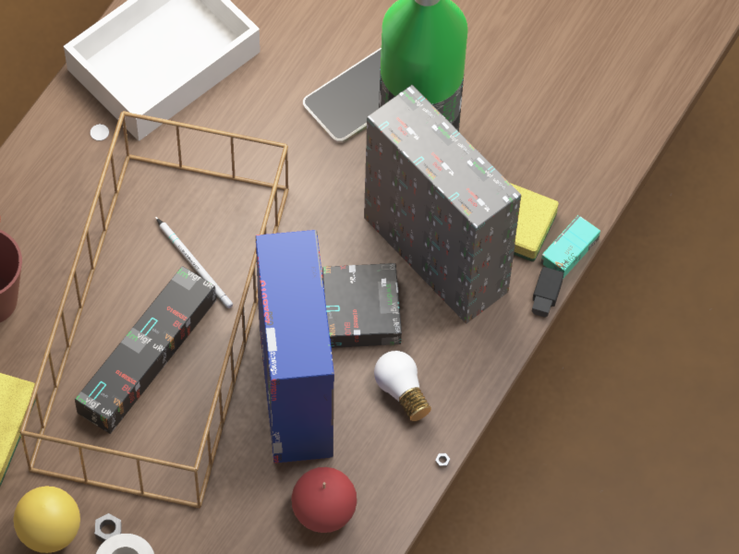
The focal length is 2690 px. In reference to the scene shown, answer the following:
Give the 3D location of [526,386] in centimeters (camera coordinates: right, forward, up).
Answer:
(22.2, 379.4, -15.5)

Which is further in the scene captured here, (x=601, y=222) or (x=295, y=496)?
(x=601, y=222)

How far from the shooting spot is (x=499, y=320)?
285.2cm

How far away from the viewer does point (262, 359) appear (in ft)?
9.265

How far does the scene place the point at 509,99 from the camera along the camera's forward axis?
2.983m

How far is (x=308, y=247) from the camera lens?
8.748ft

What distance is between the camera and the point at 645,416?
3775 millimetres

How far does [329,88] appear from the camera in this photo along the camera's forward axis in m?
2.977

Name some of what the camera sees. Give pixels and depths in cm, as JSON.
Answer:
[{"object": "coin", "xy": [100, 132], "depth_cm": 295.2}, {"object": "ball", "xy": [46, 519], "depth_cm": 266.6}]

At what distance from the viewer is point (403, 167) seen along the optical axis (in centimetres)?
272.7

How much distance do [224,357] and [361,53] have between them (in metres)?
0.461

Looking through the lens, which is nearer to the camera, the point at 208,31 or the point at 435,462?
the point at 435,462

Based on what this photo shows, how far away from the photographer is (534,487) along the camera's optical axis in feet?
12.205

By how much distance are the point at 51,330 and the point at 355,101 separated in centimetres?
42.7

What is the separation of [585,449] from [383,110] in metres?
1.138

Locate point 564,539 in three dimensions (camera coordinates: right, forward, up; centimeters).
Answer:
(26.8, 368.4, -36.1)

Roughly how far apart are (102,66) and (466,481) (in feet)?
3.267
